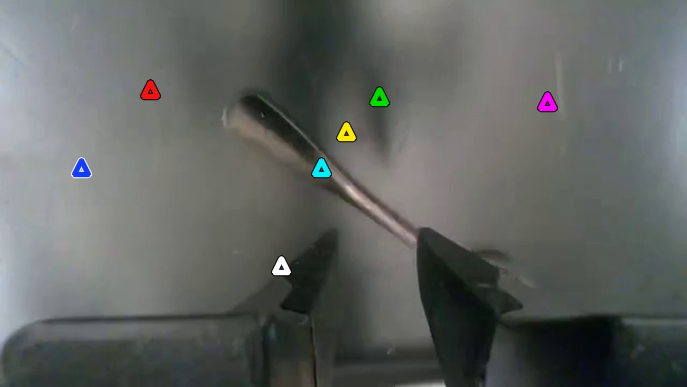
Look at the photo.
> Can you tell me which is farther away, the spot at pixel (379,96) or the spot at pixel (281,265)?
spot at pixel (281,265)
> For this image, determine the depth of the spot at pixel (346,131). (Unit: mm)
123
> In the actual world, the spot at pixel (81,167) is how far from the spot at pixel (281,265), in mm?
84
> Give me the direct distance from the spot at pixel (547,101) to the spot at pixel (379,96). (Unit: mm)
61
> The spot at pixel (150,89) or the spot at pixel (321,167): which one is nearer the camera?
spot at pixel (150,89)
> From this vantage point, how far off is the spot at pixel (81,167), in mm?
123
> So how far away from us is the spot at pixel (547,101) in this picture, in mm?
123
